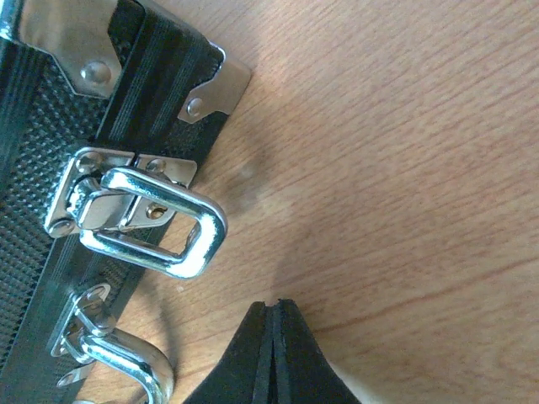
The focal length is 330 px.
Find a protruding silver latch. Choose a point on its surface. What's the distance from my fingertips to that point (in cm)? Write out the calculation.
Where the fingertips would meet: at (273, 318), depth ≈ 9.5 cm
Protruding silver latch: at (85, 334), depth ≈ 11.0 cm
Ahead = object depth - fingertip depth = 11.0 - 9.5 = 1.5 cm
Right of the fingertips ≈ -6.3 cm
Down from the fingertips ≈ 1.1 cm
Total distance = √(ahead² + right² + down²) = √(1.5² + (-6.3)² + 1.1²) = 6.6 cm
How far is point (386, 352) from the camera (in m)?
0.08
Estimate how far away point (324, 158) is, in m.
0.09
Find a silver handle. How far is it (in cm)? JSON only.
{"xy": [188, 264], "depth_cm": 8.9}
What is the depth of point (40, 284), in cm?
9.3
